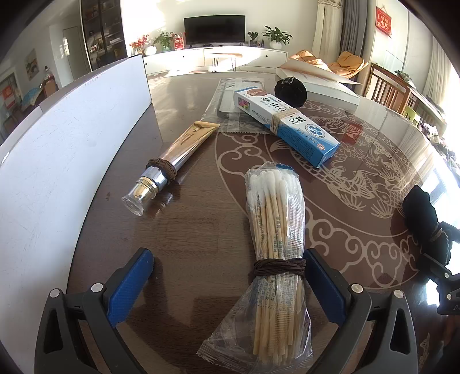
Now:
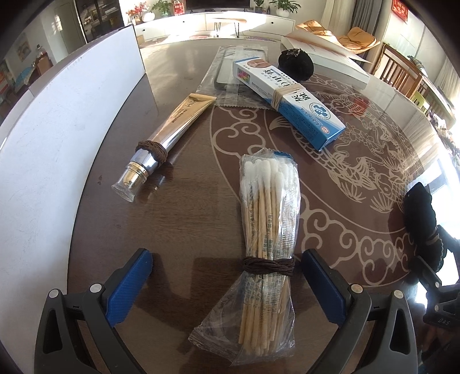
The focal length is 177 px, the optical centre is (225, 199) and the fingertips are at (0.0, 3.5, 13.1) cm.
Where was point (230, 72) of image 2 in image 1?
[231, 102]
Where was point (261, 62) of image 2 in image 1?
[259, 91]
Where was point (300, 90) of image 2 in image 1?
[295, 114]
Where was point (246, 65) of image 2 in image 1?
[246, 94]
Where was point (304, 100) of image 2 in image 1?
[300, 122]
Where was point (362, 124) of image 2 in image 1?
[355, 141]
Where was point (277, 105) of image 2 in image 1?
[276, 129]
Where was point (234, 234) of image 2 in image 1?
[242, 245]
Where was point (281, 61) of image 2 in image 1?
[277, 90]
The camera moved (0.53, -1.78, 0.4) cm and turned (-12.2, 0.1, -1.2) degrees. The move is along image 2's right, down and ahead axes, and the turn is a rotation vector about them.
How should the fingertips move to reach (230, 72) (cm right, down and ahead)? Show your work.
In image 1: (231, 102)
Lens distortion: too large to triangulate
Depth ≈ 19.1 cm
Right of the camera ≈ 0.6 cm
Down from the camera ≈ -16.7 cm
From the fingertips = (right, down, depth) − fingertips = (0.6, -16.7, 19.1) − (0.0, 3.5, 13.1) = (0.6, -20.2, 6.0) cm
Would the fingertips close on that exact spot? no
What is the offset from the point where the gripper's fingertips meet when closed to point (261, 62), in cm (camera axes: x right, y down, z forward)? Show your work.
In image 1: (259, 91)
Lens distortion: too large to triangulate
Depth ≈ 16.6 cm
Right of the camera ≈ 4.5 cm
Down from the camera ≈ -16.7 cm
From the fingertips = (right, down, depth) − fingertips = (4.5, -16.7, 16.6) − (0.0, 3.5, 13.1) = (4.5, -20.2, 3.5) cm
Would the fingertips close on that exact spot? no
